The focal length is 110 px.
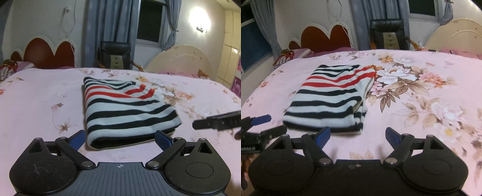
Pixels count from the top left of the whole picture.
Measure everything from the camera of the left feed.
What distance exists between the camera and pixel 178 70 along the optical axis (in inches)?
76.39

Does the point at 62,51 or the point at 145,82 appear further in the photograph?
the point at 62,51

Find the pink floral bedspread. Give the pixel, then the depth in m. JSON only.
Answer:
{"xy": [37, 105], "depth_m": 0.271}

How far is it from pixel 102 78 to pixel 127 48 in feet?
3.904

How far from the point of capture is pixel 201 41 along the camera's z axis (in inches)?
65.02

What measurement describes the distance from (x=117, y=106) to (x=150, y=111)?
0.255 feet

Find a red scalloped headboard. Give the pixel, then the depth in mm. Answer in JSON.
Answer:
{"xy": [44, 55], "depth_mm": 1324}

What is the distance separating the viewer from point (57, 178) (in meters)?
0.045

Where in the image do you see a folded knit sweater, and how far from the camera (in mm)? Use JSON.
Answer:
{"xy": [124, 111], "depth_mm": 235}

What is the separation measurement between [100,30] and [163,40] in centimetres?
111.2

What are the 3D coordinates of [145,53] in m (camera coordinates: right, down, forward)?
(0.429, -0.883, 1.765)

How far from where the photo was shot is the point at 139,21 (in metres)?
1.459

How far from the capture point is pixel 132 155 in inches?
7.69

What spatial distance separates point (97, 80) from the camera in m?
0.379

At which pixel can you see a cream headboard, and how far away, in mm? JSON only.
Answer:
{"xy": [180, 60], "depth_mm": 1823}

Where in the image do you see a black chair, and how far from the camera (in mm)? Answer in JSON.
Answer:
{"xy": [116, 55], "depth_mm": 1426}

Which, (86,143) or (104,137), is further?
(86,143)

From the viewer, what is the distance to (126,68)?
155.6 centimetres

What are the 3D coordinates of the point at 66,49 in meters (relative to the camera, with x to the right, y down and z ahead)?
(-0.805, -0.817, 1.393)

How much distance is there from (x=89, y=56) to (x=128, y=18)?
0.838 m

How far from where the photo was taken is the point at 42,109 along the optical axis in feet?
0.870

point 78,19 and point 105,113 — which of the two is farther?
point 78,19
